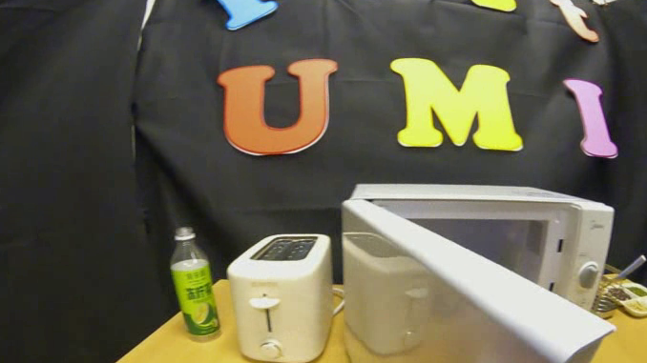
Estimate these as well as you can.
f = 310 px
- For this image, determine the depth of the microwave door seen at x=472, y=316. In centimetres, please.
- That's 10.5 centimetres.
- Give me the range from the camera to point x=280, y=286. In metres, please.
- About 0.332 metres from the camera.
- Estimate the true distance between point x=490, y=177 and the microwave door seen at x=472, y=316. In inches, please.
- Roughly 27.4 inches.
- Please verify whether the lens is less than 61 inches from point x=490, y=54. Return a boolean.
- true
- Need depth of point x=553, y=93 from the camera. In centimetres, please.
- Its depth is about 68.0 centimetres.
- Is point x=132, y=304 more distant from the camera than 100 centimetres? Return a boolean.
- false
